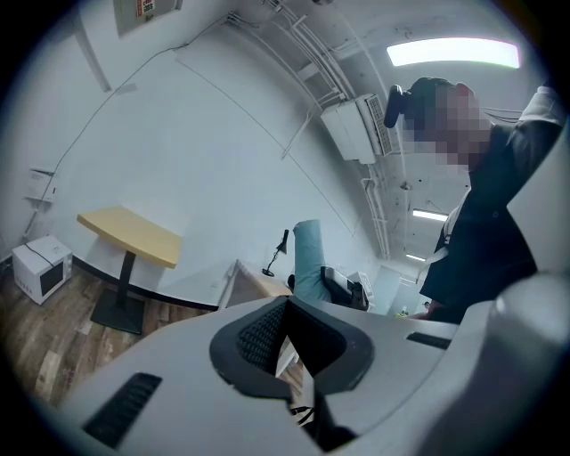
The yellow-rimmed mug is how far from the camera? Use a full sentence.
No yellow-rimmed mug in view, so I can't say.
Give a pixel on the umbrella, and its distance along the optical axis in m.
I can't spot any umbrella.
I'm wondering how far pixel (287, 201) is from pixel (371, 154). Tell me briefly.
Straight-line distance, pixel (371, 154) to pixel (287, 201): 1.43 meters.
